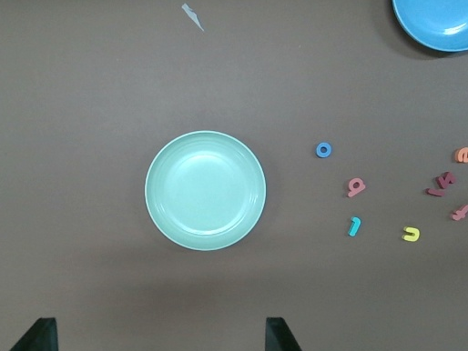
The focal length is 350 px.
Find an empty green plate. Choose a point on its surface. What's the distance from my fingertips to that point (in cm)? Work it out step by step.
Where the fingertips would meet: pixel (162, 325), depth ~ 16.4 cm
Empty green plate: pixel (205, 191), depth ~ 59.6 cm
Forward = object depth - fingertip depth = 59.6 - 16.4 = 43.2 cm
Right of the fingertips ~ 4.5 cm
Down from the fingertips ~ -6.4 cm
Total distance = sqrt(forward**2 + right**2 + down**2) = sqrt(43.2**2 + 4.5**2 + (-6.4)**2) = 43.9 cm
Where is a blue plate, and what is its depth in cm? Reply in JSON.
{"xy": [437, 7], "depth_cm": 56.1}
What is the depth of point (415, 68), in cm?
57.5
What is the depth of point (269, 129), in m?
0.590
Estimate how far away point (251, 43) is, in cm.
57.7
